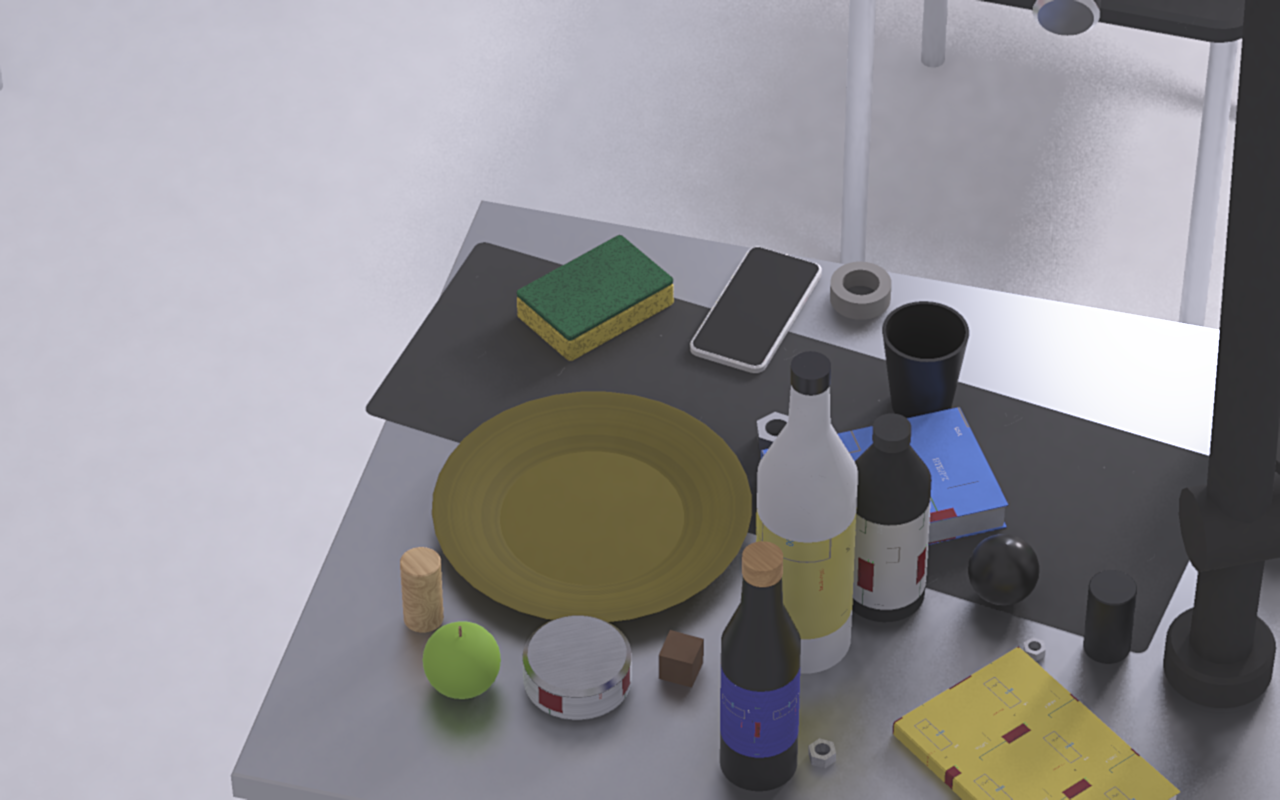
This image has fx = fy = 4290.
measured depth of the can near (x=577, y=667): 10.9ft
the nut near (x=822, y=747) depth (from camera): 10.8ft
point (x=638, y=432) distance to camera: 11.6ft
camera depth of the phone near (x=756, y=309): 11.9ft
